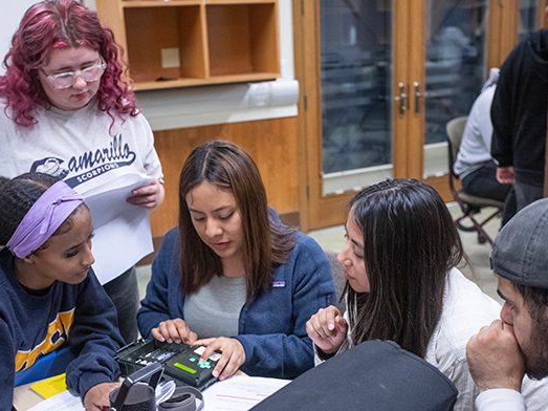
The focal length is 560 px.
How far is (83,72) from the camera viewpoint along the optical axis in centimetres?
157

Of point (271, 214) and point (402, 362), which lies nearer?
point (402, 362)

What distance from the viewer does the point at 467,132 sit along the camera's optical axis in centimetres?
369

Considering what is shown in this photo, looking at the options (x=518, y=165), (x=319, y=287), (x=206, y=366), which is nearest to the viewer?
(x=206, y=366)

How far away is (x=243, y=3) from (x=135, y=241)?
2.31m

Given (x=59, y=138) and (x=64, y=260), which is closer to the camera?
(x=64, y=260)

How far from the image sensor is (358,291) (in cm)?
126

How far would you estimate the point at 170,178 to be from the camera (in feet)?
12.7

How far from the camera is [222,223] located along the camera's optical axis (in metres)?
1.50

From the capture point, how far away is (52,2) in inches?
62.0

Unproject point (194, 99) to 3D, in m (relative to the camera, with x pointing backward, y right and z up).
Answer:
(-3.77, -0.53, 0.71)

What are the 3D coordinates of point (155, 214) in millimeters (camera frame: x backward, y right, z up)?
(-3916, -824, -62)

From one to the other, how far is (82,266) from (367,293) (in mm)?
668

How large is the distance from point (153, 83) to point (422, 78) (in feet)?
7.89

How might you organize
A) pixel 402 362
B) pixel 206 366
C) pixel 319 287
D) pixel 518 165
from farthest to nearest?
pixel 518 165
pixel 319 287
pixel 206 366
pixel 402 362

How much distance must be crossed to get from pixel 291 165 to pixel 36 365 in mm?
3076

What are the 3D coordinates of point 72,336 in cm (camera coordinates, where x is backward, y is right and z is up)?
(-147, -53, -34)

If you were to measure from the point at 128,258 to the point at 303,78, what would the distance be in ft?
9.29

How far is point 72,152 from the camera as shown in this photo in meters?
1.66

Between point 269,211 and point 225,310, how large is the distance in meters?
0.32

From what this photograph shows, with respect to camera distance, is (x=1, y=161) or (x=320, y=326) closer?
(x=320, y=326)

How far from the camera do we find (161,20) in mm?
3596

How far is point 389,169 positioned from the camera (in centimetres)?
487
